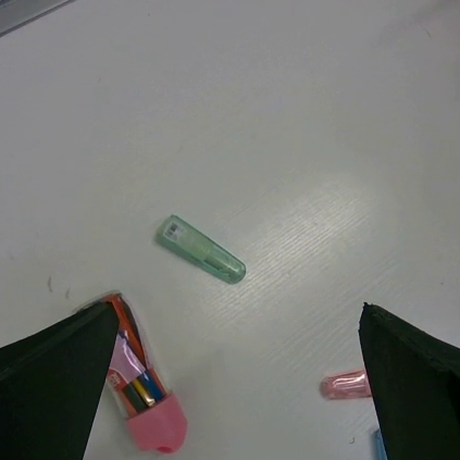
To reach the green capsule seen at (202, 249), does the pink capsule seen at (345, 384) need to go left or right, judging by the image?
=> left
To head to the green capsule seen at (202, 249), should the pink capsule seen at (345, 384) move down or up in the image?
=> up
